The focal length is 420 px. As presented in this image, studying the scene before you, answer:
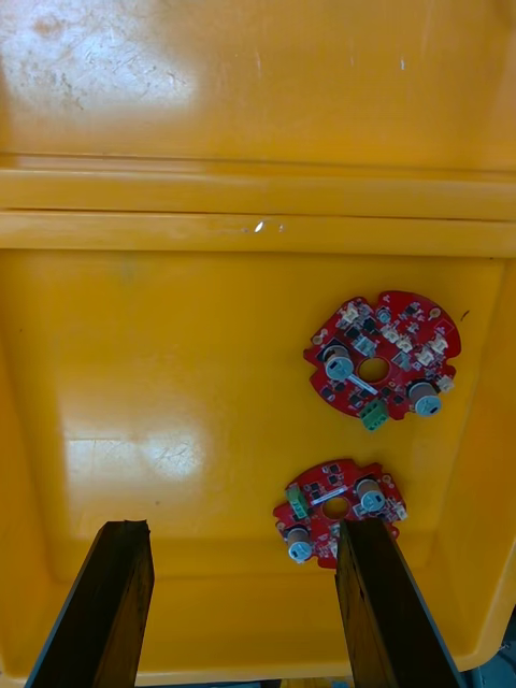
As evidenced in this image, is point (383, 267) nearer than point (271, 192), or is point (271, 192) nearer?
point (271, 192)

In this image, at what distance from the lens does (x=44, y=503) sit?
0.300 m

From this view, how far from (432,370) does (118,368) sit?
193 millimetres

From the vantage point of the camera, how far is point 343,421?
284 millimetres

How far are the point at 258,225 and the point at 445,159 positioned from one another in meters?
0.126

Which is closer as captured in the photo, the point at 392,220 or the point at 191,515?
the point at 392,220

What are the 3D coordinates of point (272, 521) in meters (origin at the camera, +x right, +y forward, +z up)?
(0.018, 0.314, -0.141)

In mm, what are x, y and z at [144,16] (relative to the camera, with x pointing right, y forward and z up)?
(-48, 195, 148)

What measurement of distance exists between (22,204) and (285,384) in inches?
6.91

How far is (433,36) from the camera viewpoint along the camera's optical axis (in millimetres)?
204

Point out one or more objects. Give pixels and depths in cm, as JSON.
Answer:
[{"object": "yellow bin", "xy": [161, 324], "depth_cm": 25.1}]

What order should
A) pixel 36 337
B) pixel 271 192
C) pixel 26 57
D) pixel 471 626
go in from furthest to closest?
1. pixel 471 626
2. pixel 36 337
3. pixel 26 57
4. pixel 271 192

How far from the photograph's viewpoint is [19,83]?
0.203 metres

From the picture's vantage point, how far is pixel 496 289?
0.254 m

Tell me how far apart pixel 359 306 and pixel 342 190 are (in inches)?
3.53

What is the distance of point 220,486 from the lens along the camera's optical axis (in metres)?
0.299

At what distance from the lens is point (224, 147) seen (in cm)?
21.8

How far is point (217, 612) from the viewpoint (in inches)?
12.38
